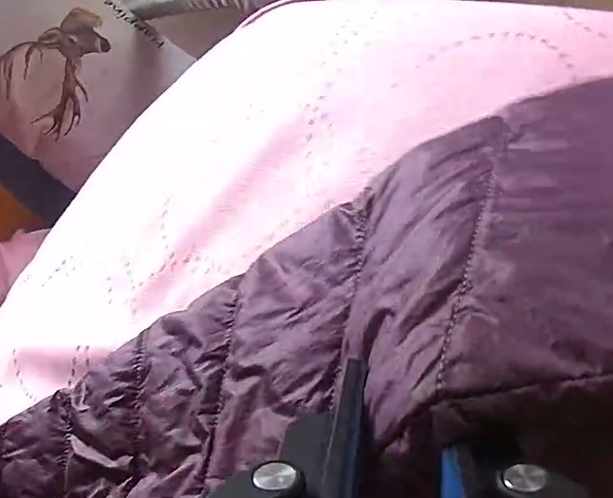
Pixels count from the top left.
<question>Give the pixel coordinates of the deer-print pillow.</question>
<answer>(46, 57)</answer>
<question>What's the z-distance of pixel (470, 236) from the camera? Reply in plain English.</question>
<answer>The z-distance from the camera to pixel (470, 236) is 117 mm.</answer>
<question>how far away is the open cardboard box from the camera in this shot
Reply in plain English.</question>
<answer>I can't spot any open cardboard box.</answer>
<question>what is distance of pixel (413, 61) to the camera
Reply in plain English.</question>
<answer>In camera coordinates, pixel (413, 61) has a depth of 275 mm.</answer>
